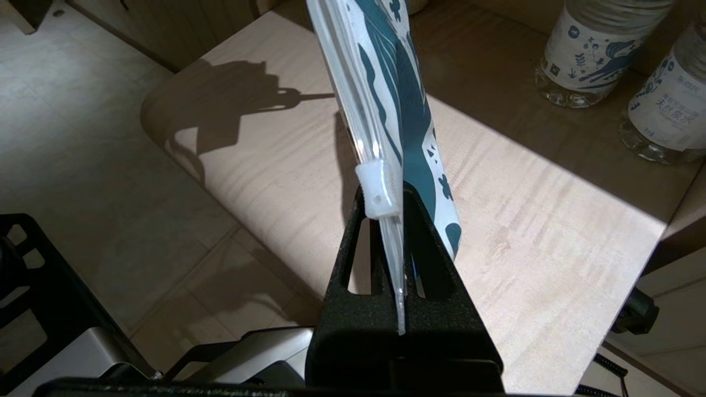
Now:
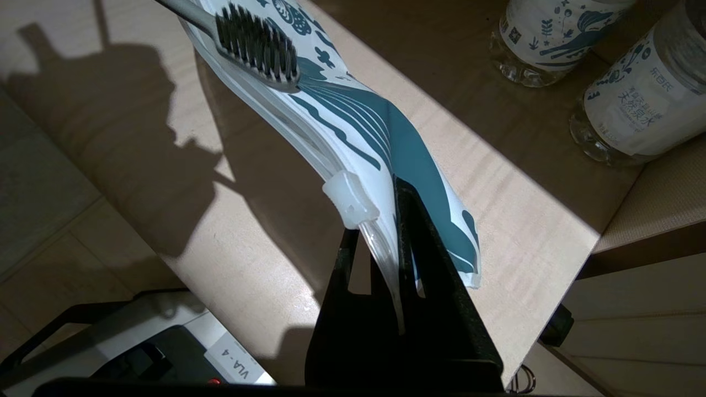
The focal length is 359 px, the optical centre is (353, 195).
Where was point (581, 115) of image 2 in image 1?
[627, 124]
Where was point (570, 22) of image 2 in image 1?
[599, 52]
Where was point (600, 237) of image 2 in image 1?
[667, 225]
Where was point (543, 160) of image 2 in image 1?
[599, 166]
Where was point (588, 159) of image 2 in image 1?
[643, 160]
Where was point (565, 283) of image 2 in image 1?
[637, 268]
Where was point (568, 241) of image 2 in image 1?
[635, 232]
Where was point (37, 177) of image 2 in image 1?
[157, 242]
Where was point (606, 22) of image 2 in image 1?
[631, 47]
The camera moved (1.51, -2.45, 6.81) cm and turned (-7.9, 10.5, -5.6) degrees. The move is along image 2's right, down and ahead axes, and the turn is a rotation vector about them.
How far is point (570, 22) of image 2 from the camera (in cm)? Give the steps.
In image 1: (599, 52)
Lens distortion: small
Corrected for the turn = (599, 52) rotated by (7.9, -10.5, 5.6) degrees = (537, 31)
Shift in x = 537 − 570 = -33 px
Pixels from centre = 537 − 353 = 184 px
Depth = (focal length × move right − pixels from centre × move ahead) / shift = (359 × 1.51 − 184 × 6.81) / (-33) = (542.09 − 1253.04) / (-33) = -710.95 / (-33) = 21.5 cm
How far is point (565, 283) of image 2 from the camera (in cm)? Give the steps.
In image 1: (637, 268)
Lens distortion: small
Corrected for the turn = (637, 268) rotated by (7.9, -10.5, 5.6) degrees = (533, 233)
Shift in y = 233 − 283 = -50 px
Pixels from centre = 233 − 195 = 38 px
Depth = (focal length × move down − pixels from centre × move ahead) / shift = (359 × (-2.45) − 38 × 6.81) / (-50) = (-879.55 − 258.78) / (-50) = -1138.33 / (-50) = 22.8 cm
